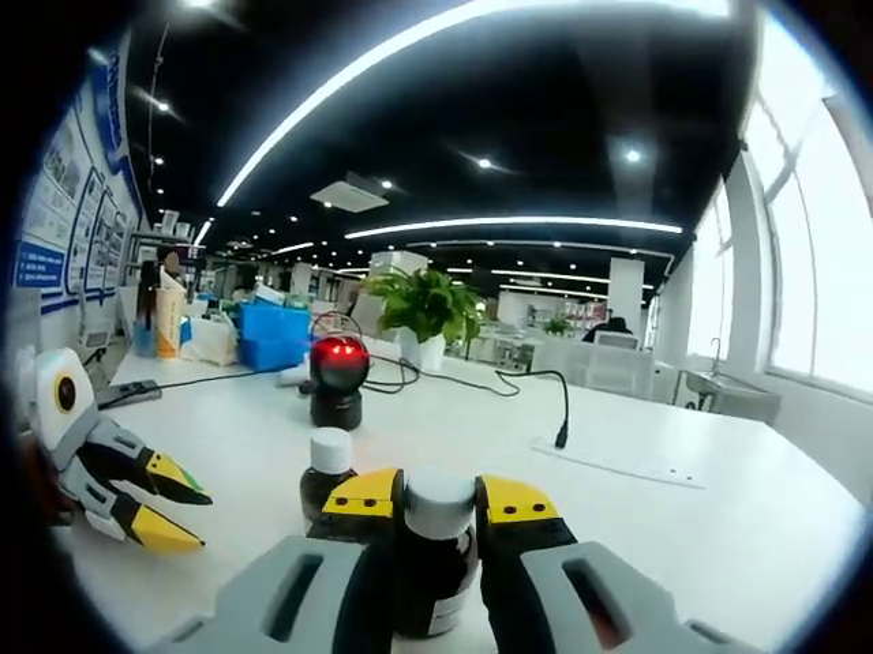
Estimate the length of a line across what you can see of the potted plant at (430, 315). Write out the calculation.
Actual size ≈ 27.4 cm
Edges: (393, 271), (452, 341)
Size in the image = √((452 - 393)² + (341 - 271)²) = 92 px
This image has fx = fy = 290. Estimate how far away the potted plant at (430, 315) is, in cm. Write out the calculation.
Depth = focal length × actual size / size in the image = 290 × 27.4 / 92 = 86.4 cm
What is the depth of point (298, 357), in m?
0.605
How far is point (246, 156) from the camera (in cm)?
258.6
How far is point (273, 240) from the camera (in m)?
5.343
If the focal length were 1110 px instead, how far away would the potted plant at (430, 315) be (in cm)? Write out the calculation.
Depth = focal length × actual size / size in the image = 1110 × 27.4 / 92 = 330.6 cm
